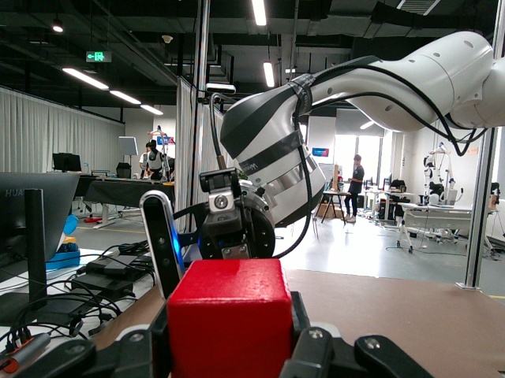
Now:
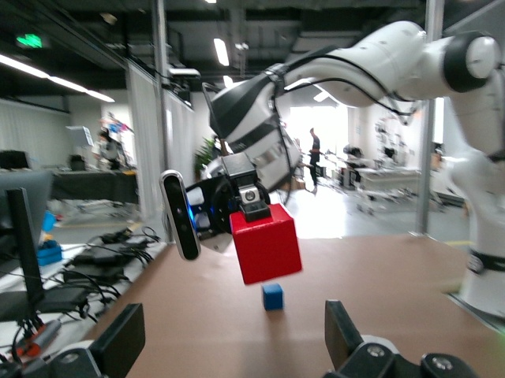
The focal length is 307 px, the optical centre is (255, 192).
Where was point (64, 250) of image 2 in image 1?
[83, 255]
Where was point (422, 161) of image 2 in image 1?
[475, 201]
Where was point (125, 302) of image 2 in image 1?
[123, 321]
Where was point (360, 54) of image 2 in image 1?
[408, 67]
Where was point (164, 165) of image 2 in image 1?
[191, 180]
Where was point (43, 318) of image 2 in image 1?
[31, 330]
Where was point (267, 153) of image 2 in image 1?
[284, 178]
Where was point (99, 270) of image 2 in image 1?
[108, 282]
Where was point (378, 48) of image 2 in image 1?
[431, 61]
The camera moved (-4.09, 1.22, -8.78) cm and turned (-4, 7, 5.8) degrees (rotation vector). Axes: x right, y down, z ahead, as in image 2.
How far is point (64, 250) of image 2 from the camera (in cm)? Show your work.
In image 1: (83, 255)
Lens distortion: small
Without the rotation = (83, 255) rotated by (4, -7, -5.8) degrees = (40, 257)
Disparity in x = 40 - 64 = -24 px
Pixels from centre = 40 - 255 = -215 px
Depth = (focal length · move right - pixels from centre · move ahead) / disparity = (307 · (-4.09) - (-215) · (-8.78)) / (-24) = (-1255.63 - 1887.7) / (-24) = -3143.33 / (-24) = 131.0 cm
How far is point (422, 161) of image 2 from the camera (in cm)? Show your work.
In image 1: (475, 201)
Lens distortion: small
Without the rotation = (475, 201) rotated by (4, -7, -5.8) degrees = (422, 161)
Disparity in x = 422 - 422 = 0 px, too small to triangulate
Depth by eye ≈ 149.1 cm
